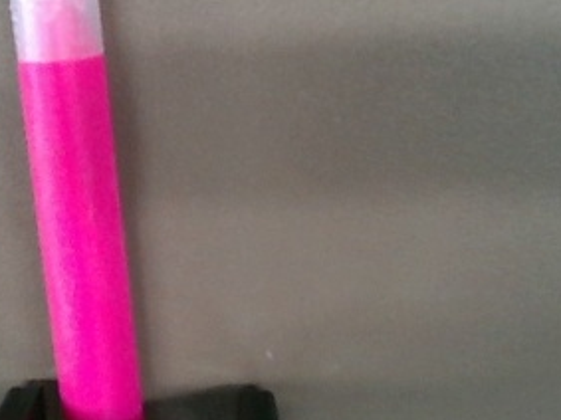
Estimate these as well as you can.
Need depth of the magenta pen at [68, 312] from the camera. Report lengths in cm. Digits only.
=> 13.8
What distance separates the surface at [54, 353] from the camera, in cm? Digits only.
=> 15.4
Is the surface at [548, 262] nearer than 30 cm to the camera or not? Return a boolean.
=> true
Is it the case that the surface at [522, 296] lies farther from the camera than the surface at [119, 4]? Return a boolean.
=> true
Please give distance of the magenta pen at [68, 312] from the surface at [544, 280]. Report lengths in cm. Digits only.
=> 9.1
What's the z-distance of the surface at [554, 399] from the camera, in cm? Digits only.
=> 16.4
